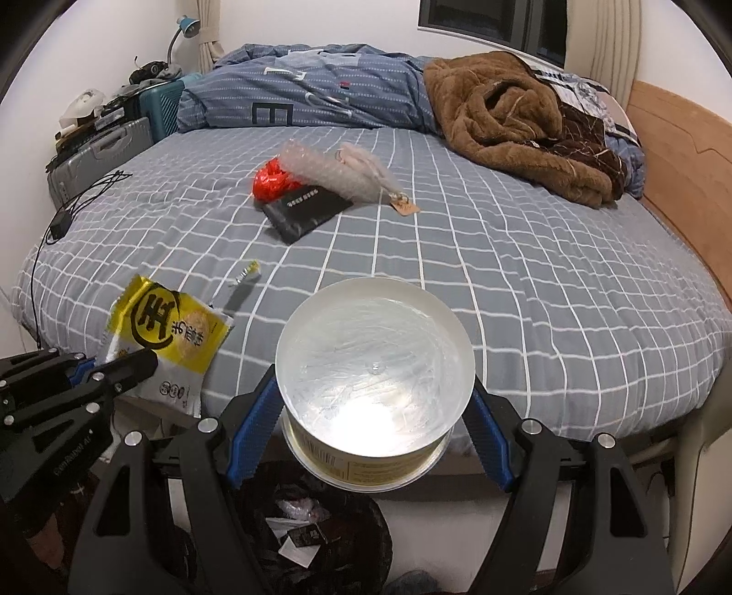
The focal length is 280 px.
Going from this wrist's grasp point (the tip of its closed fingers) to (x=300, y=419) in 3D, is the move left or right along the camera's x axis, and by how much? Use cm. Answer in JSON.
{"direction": "left", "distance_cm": 2.1}

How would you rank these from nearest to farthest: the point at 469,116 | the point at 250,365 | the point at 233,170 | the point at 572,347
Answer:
the point at 250,365
the point at 572,347
the point at 233,170
the point at 469,116

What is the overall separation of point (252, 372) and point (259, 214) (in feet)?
0.771

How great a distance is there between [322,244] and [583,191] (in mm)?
645

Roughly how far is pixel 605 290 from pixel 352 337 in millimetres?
407

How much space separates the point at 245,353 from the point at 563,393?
11.14 inches

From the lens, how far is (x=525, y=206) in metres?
0.451

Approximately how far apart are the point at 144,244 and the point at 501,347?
0.448m

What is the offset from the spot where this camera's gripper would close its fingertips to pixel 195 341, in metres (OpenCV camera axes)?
(-0.130, -0.006, 0.045)

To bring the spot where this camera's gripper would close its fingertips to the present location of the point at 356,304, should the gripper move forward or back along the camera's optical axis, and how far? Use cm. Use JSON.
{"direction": "back", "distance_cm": 3.2}

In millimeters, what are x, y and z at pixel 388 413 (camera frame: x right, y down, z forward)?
(4, 32, 75)

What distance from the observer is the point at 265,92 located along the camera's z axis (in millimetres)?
710

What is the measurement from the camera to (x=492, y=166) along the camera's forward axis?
0.607 meters

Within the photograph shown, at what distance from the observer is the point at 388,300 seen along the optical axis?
99mm

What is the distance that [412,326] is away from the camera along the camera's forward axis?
0.093m

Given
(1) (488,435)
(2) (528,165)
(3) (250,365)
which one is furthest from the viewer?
(2) (528,165)

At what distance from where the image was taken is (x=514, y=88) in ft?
1.905

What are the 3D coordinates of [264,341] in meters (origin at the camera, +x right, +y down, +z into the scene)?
(-0.088, 0.034, 0.215)

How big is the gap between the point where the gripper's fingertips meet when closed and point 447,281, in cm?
17.2

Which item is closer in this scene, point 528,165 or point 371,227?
point 371,227

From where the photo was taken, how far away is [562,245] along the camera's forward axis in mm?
375

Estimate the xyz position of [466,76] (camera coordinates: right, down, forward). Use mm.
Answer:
(290, -689, 637)

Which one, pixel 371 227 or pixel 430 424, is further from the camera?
pixel 371 227

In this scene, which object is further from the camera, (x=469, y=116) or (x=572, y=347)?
(x=469, y=116)

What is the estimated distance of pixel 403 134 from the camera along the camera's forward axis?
0.761 metres

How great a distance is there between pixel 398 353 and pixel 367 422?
0.024 meters

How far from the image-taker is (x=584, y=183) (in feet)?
1.634
